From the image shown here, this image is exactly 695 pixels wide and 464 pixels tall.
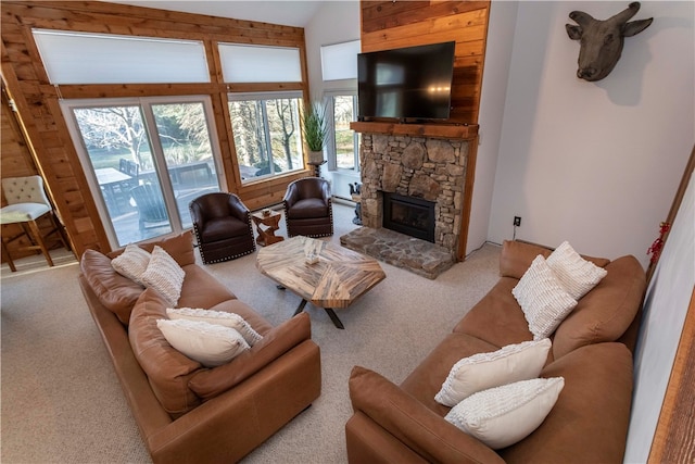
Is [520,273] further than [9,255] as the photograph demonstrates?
No

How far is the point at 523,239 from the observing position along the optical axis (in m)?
3.90

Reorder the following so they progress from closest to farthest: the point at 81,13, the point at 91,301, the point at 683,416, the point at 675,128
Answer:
the point at 683,416 < the point at 91,301 < the point at 675,128 < the point at 81,13

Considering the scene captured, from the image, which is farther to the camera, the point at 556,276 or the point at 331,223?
the point at 331,223

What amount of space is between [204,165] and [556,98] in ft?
15.2

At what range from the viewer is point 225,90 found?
4676mm

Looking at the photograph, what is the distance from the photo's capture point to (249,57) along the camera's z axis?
4875 mm

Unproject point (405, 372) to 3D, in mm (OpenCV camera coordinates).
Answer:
(430, 1037, 2330)

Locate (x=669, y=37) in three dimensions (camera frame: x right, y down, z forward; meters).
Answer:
(2.66, -1.60, 2.60)

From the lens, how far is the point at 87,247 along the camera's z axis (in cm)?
396

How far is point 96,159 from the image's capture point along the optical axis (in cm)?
385

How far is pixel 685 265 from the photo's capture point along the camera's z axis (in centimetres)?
115

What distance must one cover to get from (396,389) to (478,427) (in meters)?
0.33

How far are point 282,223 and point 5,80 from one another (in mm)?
3368

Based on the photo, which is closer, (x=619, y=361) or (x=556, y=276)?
(x=619, y=361)

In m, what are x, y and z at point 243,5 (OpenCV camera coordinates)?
(-1.43, -3.11, 4.33)

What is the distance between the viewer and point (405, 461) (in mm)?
1171

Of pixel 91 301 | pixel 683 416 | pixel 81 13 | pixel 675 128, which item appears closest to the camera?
pixel 683 416

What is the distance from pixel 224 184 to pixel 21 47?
2532 millimetres

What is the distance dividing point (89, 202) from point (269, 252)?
8.28ft

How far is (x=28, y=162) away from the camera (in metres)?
4.12

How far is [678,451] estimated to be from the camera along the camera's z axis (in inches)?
23.6

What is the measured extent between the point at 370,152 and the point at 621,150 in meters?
2.63
